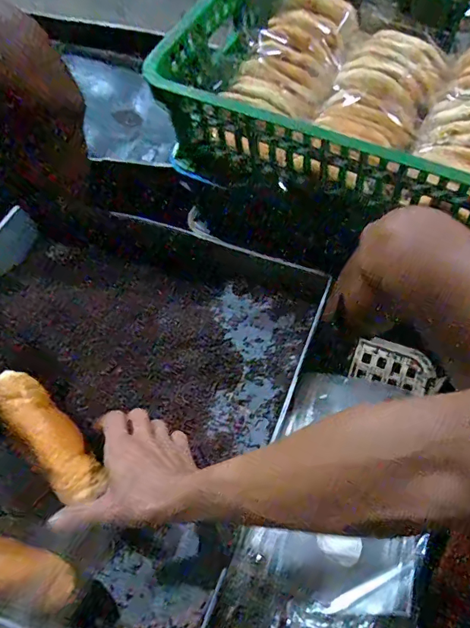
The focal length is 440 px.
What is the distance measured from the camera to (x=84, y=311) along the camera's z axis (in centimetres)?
64.4

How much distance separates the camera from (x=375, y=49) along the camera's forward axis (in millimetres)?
707

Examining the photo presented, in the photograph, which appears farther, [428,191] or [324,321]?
[324,321]

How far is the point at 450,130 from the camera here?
23.80 inches

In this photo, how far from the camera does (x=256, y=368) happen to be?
583 mm

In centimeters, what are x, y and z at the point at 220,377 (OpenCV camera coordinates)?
(-1.4, 8.7, 58.3)

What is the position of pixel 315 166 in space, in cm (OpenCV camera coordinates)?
(10.8, -18.4, 58.4)

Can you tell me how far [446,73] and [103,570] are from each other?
0.822 meters

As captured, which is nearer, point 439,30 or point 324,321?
point 324,321

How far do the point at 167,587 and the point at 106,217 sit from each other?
0.480 metres

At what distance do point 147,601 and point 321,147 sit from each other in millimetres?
545

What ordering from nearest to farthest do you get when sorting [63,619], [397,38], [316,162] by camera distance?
1. [63,619]
2. [316,162]
3. [397,38]

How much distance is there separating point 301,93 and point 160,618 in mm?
720

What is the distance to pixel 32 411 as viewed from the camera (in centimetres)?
45.5

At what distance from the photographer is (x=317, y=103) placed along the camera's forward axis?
70.4 cm

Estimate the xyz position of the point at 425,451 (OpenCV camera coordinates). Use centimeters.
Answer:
(10.3, 7.5, 22.0)

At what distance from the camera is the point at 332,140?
534 millimetres

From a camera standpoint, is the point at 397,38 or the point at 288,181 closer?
the point at 288,181

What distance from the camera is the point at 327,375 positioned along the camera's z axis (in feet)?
1.736

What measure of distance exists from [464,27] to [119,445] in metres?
0.746

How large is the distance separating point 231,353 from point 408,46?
560 mm

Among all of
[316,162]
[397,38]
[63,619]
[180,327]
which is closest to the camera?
[63,619]

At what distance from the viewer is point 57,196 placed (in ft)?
2.148
